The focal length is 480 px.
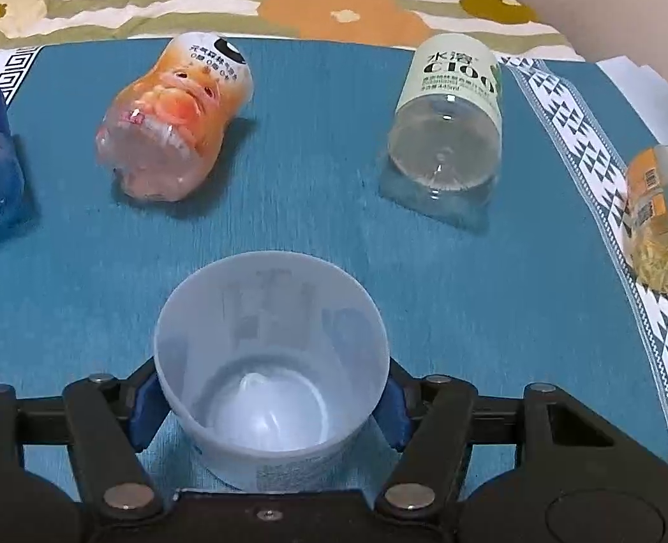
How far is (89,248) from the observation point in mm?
213

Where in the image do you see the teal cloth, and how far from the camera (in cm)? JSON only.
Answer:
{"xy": [312, 204], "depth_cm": 25.1}

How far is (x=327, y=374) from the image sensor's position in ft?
0.552

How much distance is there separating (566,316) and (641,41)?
91.1 cm

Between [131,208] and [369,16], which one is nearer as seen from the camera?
[131,208]

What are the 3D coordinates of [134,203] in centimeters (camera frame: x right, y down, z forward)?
(-10.4, -3.6, 23.3)

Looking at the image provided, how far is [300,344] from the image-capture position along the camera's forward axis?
16.6 cm

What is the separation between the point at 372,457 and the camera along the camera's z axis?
0.183m

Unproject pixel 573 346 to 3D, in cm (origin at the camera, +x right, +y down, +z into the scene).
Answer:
(12.9, 4.1, 22.9)

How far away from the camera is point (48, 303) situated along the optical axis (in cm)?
19.4

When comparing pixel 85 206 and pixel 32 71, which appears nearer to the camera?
pixel 85 206

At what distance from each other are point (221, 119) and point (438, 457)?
197 millimetres

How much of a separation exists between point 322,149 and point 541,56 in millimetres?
656

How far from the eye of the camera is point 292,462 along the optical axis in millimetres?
115

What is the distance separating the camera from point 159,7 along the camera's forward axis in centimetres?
70.0

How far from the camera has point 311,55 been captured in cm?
33.6

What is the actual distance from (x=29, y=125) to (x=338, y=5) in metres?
0.678

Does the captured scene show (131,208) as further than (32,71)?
No

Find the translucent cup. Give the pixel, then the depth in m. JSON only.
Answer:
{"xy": [274, 370], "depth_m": 0.179}
